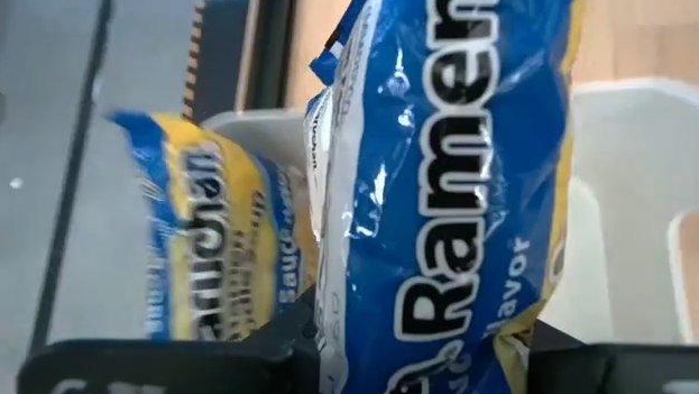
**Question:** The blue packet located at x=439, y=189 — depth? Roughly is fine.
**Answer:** around 0.05 m

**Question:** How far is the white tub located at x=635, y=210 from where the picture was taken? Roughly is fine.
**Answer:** around 0.18 m

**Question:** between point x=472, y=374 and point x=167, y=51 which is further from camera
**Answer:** point x=167, y=51

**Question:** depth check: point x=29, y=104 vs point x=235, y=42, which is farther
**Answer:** point x=29, y=104

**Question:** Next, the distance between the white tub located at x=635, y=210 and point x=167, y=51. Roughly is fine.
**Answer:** around 1.47 m

